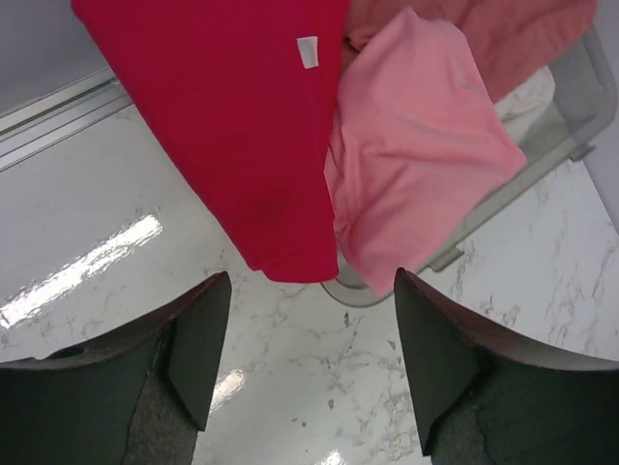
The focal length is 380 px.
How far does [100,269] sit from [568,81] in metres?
0.552

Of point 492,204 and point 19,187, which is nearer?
point 19,187

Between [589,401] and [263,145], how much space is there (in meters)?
0.244

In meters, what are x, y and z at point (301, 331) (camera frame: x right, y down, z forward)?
(-0.014, 0.099, 0.383)

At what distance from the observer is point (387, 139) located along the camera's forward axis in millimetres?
341

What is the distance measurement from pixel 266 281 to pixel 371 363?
149 millimetres

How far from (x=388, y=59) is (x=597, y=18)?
0.287 m

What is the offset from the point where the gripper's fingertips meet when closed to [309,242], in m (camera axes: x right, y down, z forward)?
(-0.002, -0.012, 0.128)

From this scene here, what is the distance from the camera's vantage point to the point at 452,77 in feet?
1.139

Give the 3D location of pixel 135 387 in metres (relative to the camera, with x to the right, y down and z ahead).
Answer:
(-0.034, 0.029, 0.071)

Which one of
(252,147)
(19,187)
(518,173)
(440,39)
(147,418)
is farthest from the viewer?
(518,173)

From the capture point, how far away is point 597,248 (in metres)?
0.544

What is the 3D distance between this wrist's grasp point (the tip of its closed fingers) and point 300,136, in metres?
0.156

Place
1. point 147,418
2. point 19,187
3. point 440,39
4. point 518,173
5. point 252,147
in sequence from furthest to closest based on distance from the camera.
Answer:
1. point 518,173
2. point 440,39
3. point 19,187
4. point 252,147
5. point 147,418

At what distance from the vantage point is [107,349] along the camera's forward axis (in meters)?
0.076

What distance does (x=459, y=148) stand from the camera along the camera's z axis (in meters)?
0.354

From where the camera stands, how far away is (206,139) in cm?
25.9

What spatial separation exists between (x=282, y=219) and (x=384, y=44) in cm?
20.1

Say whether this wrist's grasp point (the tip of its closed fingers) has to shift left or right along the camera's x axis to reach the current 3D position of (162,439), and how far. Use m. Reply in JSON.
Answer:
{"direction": "left", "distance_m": 0.032}

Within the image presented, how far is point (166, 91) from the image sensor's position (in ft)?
0.818

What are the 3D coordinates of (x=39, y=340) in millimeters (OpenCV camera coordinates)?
(-224, 87, 305)

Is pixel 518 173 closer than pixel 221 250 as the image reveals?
No

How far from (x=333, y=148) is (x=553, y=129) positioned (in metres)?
0.290

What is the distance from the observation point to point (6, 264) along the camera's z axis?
29.8 cm

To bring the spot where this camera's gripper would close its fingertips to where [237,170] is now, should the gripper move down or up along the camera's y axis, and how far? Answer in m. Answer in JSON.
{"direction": "up", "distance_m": 0.063}

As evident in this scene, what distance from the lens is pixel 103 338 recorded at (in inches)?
3.33

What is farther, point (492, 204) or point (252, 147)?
point (492, 204)
